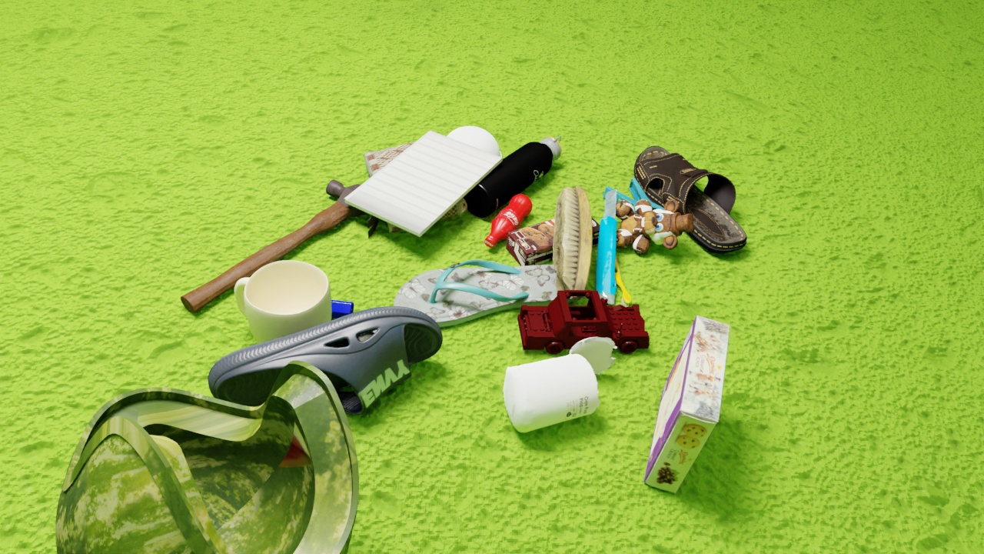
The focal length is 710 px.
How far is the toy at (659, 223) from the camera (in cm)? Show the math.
Edge pixels: (617, 229), (693, 229)
True span across the line of sight ~ 11.5 cm
Span in pixels = 693 - 617 = 76 px
Depth = focal length * true span / span in pixels = 710 * 11.5 / 76 = 107.4 cm
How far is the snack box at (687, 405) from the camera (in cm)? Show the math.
Edge pixels: (709, 318), (671, 492)
True span across the line of sight ~ 20.1 cm
Span in pixels = sqrt((709 - 671)**2 + (492 - 318)**2) = 178 px
Depth = focal length * true span / span in pixels = 710 * 20.1 / 178 = 80.2 cm
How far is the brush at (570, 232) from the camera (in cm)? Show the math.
Edge pixels: (572, 187), (572, 289)
True span across the line of sight ~ 14.6 cm
Span in pixels = 289 - 187 = 102 px
Depth = focal length * true span / span in pixels = 710 * 14.6 / 102 = 101.6 cm
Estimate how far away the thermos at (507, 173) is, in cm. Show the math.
Edge pixels: (468, 210), (558, 142)
True span across the line of sight ~ 18.6 cm
Span in pixels = sqrt((558 - 468)**2 + (210 - 142)**2) = 113 px
Depth = focal length * true span / span in pixels = 710 * 18.6 / 113 = 116.9 cm
